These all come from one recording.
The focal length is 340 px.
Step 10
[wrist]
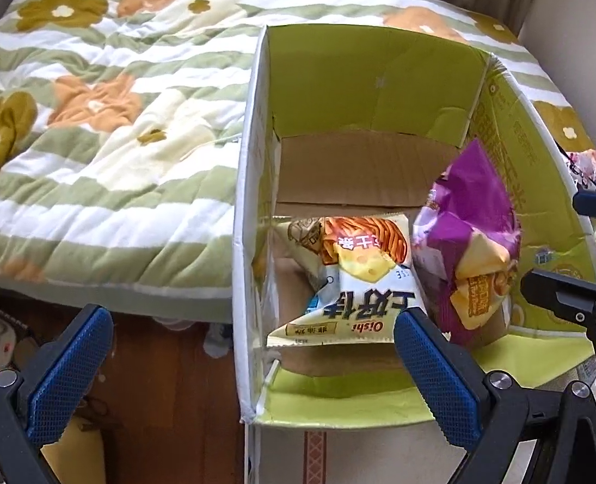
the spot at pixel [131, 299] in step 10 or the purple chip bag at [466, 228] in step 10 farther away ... the spot at pixel [131, 299] in step 10
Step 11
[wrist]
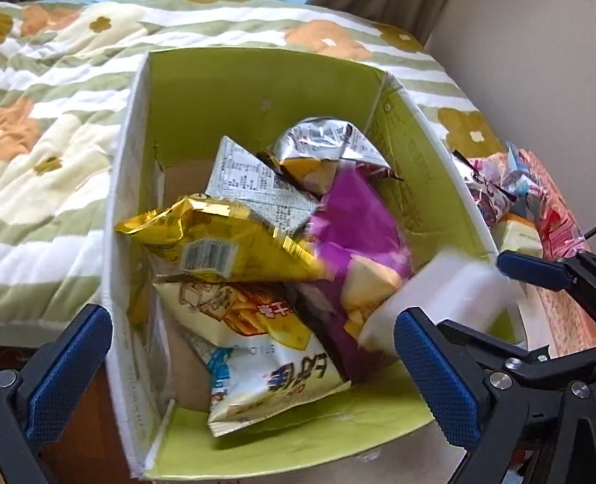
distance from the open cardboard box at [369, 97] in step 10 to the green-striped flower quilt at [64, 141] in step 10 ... 62.2 cm
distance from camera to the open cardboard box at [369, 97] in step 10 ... 34.1 cm
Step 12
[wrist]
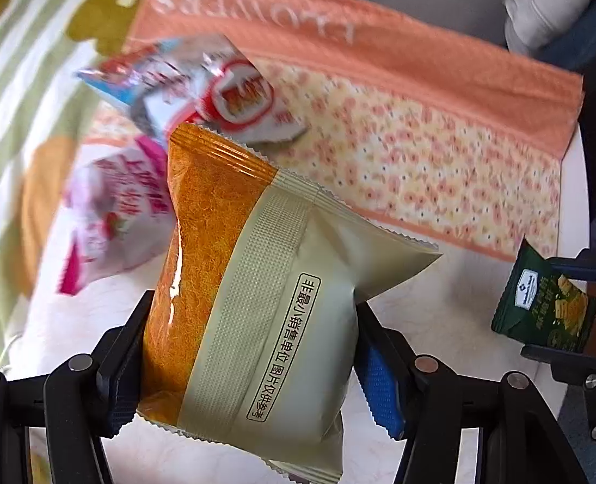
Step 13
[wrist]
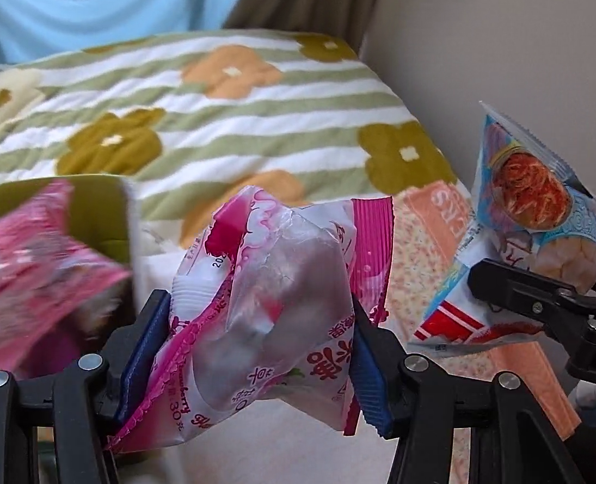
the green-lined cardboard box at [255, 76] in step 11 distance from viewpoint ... 30.3 cm
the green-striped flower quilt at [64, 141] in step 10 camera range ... 56.7 cm
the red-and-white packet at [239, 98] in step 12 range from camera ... 19.2 cm
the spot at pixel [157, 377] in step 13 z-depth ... 7.8 cm
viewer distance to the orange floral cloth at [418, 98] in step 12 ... 26.9 cm
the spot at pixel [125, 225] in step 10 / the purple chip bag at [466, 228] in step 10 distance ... 49.5 cm
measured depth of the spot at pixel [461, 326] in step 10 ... 23.9 cm
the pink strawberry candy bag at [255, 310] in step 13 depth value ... 8.1 cm
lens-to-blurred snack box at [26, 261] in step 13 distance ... 15.7 cm
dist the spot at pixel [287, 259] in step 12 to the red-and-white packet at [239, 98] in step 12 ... 14.2 cm
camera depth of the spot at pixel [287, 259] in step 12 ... 9.0 cm
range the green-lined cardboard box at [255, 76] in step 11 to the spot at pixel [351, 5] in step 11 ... 124.1 cm
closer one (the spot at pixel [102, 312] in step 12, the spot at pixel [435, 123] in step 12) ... the spot at pixel [102, 312] in step 12
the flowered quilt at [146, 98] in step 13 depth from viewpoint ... 78.2 cm
